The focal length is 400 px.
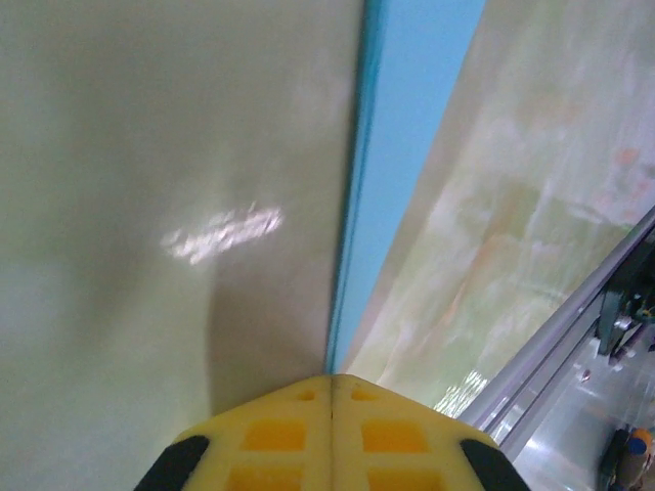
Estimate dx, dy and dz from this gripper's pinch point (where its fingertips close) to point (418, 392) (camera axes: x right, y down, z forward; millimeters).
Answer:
(28, 17, 32)

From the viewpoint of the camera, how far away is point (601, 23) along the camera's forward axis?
0.144 meters

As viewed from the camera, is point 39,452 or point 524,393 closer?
point 39,452

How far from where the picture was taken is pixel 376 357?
0.105 meters

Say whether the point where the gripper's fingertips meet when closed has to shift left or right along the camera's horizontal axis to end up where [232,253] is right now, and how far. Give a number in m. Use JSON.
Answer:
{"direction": "left", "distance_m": 0.017}

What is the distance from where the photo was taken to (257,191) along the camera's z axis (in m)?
0.066

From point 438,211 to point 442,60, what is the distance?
0.119 feet

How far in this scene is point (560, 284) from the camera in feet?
0.665

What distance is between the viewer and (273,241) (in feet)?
0.234

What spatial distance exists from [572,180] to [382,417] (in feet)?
0.490

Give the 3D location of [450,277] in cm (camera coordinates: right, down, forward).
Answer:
(3.7, 1.0, 12.0)

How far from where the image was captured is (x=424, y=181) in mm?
97

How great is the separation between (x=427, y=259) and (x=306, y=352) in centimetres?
4.3

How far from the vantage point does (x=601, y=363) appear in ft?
1.138

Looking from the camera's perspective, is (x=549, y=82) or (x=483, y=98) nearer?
(x=483, y=98)

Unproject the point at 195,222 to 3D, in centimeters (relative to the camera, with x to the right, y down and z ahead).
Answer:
(-2.0, -0.3, 6.0)

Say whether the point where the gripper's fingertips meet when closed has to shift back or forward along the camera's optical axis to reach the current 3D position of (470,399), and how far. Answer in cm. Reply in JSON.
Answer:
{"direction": "forward", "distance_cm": 6.6}

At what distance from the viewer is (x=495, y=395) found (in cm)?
18.3

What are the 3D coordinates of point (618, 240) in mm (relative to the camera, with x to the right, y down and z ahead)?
(199, -3, 272)

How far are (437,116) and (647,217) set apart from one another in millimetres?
328

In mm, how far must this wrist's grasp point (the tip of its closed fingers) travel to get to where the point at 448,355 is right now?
57

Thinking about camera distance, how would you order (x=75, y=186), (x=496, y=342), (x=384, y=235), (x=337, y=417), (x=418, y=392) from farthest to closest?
(x=496, y=342), (x=418, y=392), (x=384, y=235), (x=337, y=417), (x=75, y=186)

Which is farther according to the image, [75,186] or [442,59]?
[442,59]

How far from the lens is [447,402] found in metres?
0.146

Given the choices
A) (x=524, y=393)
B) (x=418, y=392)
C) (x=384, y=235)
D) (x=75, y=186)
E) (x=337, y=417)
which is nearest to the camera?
(x=75, y=186)

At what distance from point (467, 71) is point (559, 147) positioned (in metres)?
0.076
